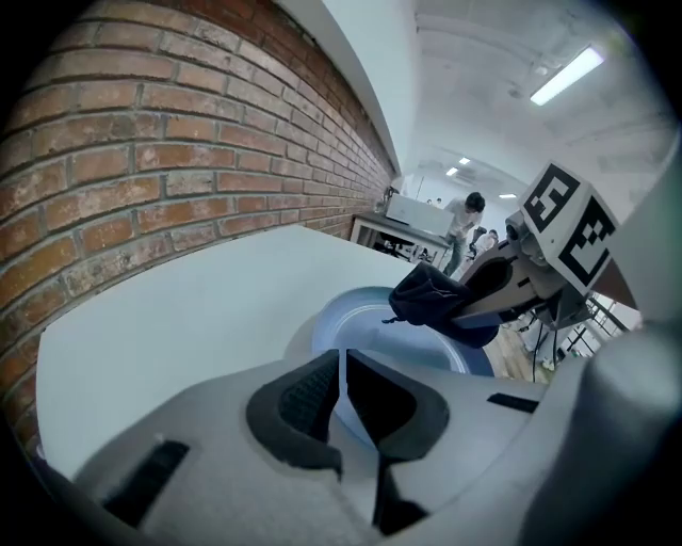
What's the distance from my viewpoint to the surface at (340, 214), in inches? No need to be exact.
42 in.

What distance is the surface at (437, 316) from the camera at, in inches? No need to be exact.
6 in.

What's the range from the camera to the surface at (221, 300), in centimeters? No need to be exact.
22 cm.

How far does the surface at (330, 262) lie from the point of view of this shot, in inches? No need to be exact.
16 in.

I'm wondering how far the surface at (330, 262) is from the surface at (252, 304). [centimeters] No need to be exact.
22 cm.

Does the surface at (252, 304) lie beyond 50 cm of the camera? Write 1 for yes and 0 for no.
0

